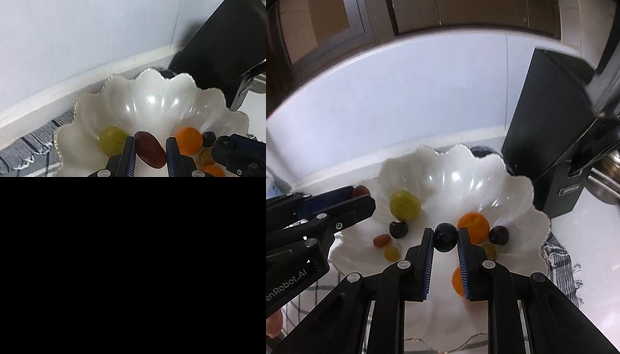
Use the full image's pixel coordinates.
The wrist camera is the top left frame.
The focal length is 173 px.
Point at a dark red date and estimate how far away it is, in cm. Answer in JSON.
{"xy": [150, 149], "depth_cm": 11.7}
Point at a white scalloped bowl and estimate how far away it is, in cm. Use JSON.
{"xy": [153, 93], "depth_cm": 28.8}
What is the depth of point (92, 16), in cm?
21.3
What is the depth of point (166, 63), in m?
0.37
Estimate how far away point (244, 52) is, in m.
0.22
